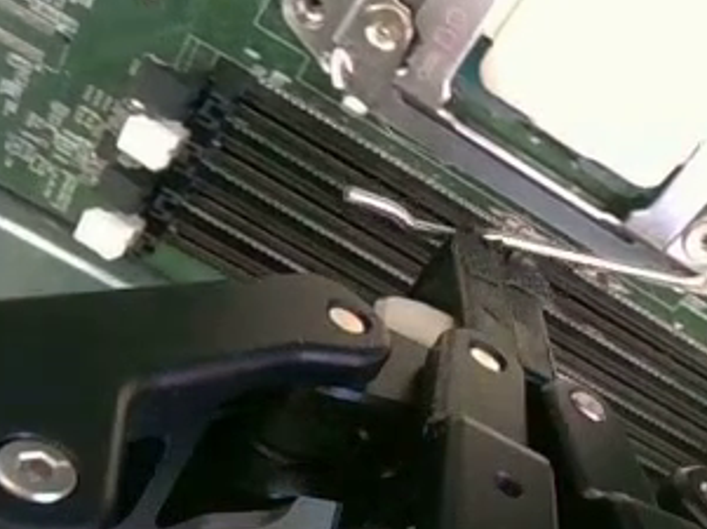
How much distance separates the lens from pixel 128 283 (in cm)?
18.7

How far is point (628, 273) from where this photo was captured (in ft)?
0.58

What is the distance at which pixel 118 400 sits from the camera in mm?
81

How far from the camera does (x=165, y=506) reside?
100mm

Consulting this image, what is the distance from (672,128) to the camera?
0.16 m

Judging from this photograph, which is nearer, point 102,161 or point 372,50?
point 372,50

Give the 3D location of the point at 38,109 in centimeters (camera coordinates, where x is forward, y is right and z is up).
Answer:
(17.8, -5.8, 2.8)

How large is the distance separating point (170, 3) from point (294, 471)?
93 millimetres

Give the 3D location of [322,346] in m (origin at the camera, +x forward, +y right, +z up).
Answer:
(0.103, -0.003, -0.009)

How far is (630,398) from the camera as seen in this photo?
190 mm

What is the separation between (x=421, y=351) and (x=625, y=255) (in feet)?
0.23

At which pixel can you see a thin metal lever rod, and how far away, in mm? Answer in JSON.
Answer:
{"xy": [571, 255], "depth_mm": 178}

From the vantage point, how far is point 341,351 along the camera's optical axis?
0.343 ft

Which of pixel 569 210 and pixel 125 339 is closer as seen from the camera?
pixel 125 339

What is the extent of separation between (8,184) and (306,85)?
63 millimetres

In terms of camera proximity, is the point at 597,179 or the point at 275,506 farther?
the point at 597,179

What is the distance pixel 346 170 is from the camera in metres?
0.17
